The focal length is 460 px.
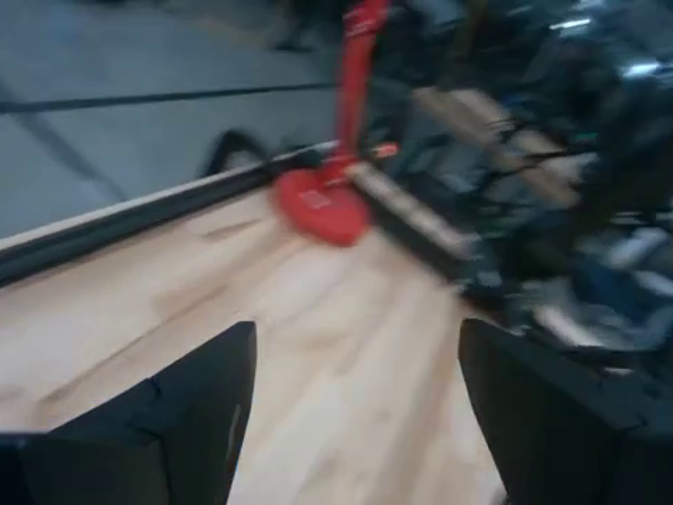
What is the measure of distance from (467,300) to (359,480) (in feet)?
1.280

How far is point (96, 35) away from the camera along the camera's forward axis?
273.1 cm

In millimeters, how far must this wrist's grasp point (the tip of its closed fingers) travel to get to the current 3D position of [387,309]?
469

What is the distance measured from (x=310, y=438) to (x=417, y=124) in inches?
68.39

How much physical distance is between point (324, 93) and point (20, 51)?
8.077ft

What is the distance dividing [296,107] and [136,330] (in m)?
3.333

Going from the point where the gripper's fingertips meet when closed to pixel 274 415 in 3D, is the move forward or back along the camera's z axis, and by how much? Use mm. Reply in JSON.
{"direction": "forward", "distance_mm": 266}

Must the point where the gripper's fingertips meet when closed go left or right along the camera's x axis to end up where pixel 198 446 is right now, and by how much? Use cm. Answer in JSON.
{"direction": "left", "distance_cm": 2.8}

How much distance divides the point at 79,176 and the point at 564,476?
78.60 inches

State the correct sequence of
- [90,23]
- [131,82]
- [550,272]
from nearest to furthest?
[550,272]
[131,82]
[90,23]

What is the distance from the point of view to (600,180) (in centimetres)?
55.0

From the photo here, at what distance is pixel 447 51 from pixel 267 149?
380.2 centimetres

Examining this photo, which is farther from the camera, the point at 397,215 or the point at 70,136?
the point at 70,136

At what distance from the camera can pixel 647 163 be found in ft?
1.648

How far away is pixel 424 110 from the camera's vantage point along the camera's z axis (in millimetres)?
1869

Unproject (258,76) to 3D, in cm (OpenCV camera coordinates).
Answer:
(-62.2, -139.9, 359.7)

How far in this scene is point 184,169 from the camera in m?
2.147

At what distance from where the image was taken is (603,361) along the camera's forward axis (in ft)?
2.187

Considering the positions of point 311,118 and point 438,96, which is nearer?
point 438,96

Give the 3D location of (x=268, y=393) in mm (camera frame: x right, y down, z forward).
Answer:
(-59, 122, 389)

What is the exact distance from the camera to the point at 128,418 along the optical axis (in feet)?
0.196

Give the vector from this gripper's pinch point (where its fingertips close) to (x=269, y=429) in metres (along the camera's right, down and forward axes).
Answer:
(-0.061, 0.123, 0.253)

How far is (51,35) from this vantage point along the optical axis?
8.057 feet

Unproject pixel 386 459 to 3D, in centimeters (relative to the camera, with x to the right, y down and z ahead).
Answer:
(4.4, 18.3, 40.1)

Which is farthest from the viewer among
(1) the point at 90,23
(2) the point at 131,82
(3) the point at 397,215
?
(1) the point at 90,23

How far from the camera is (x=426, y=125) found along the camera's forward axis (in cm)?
190.2

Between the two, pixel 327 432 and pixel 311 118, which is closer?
pixel 327 432
